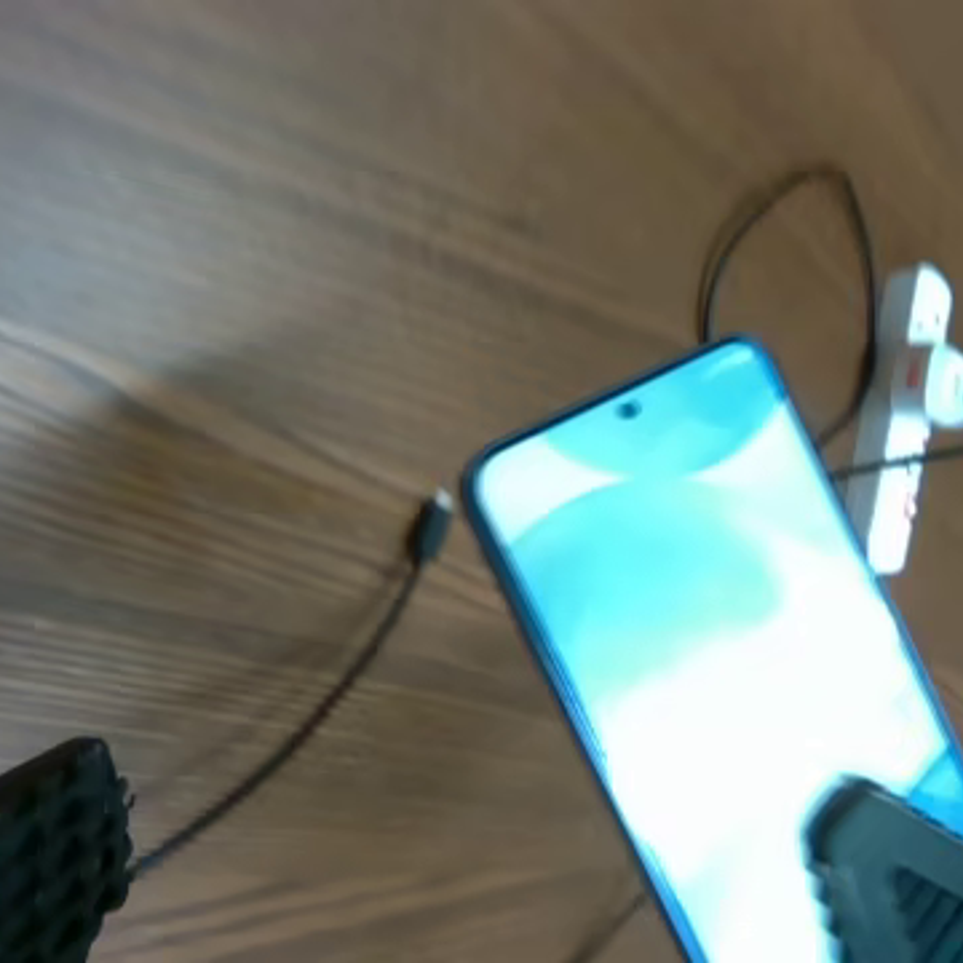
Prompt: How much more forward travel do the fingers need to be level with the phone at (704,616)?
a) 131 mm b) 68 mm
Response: b

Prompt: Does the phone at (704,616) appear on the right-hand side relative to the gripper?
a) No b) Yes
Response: b

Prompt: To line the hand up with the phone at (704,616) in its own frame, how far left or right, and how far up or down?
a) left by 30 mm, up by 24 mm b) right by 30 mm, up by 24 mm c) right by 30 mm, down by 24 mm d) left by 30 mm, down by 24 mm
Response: c

